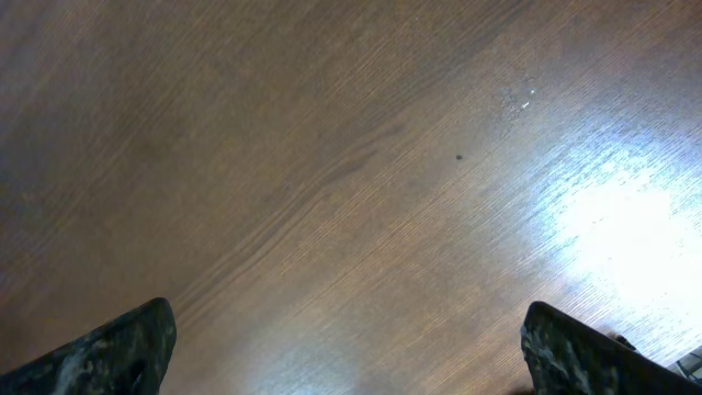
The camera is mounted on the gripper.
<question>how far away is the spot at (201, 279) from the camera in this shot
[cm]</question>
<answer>38.7 cm</answer>
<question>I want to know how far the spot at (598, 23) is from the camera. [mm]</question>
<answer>306 mm</answer>
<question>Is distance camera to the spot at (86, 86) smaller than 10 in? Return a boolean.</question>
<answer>false</answer>
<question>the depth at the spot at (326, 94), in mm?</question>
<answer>334 mm</answer>
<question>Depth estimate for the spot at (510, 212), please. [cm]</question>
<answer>34.8 cm</answer>
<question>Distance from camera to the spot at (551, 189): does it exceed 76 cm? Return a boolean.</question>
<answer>false</answer>
